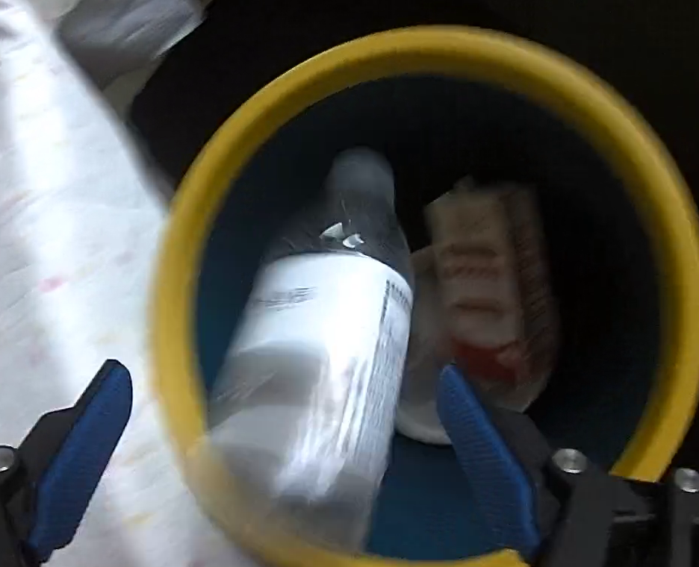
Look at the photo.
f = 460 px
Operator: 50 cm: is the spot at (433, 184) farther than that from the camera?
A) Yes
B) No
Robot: B
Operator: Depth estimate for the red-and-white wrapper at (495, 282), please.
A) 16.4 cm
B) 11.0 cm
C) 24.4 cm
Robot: C
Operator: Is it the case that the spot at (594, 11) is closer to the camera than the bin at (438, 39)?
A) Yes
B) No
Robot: B
